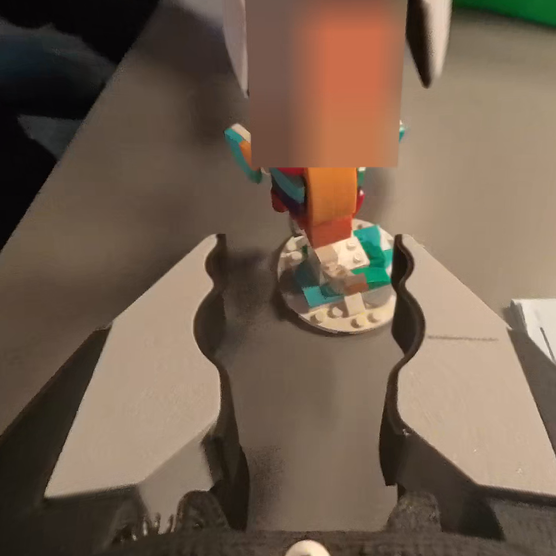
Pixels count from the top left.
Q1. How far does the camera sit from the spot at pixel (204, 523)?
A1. 59 millimetres

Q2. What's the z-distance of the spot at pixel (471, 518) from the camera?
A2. 62 millimetres

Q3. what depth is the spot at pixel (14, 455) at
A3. 71 millimetres

